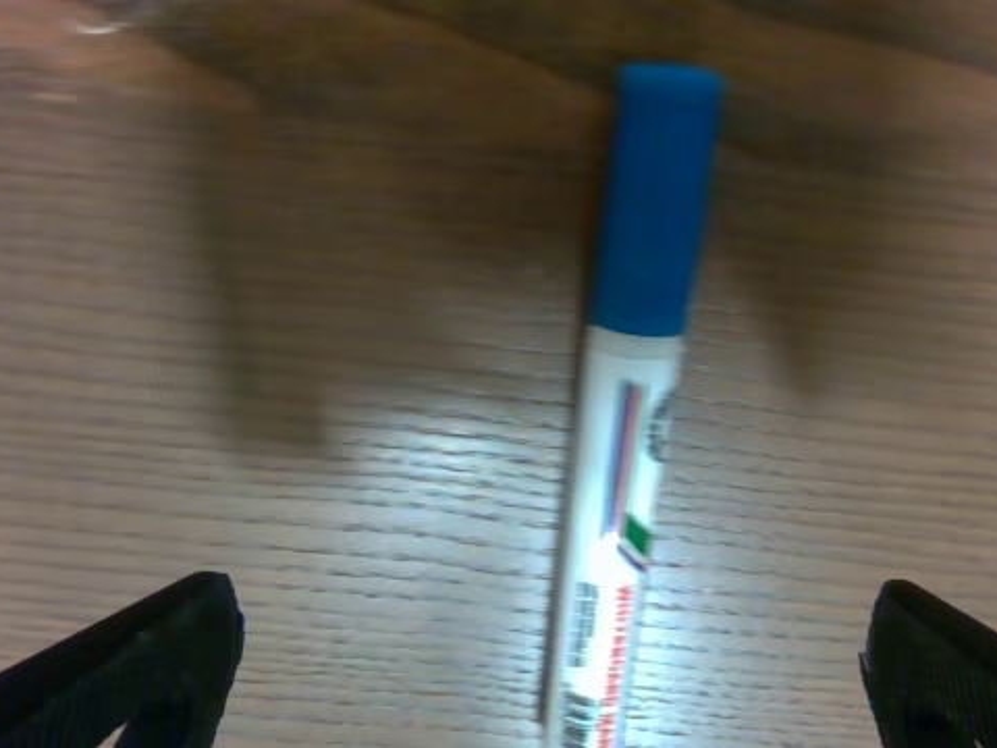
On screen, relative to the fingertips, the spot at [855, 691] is lower.
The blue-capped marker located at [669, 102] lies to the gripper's right.
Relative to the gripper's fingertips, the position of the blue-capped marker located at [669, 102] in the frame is higher.
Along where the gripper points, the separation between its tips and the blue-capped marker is 3.2 cm.
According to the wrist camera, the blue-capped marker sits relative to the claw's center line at 6.5 cm up.
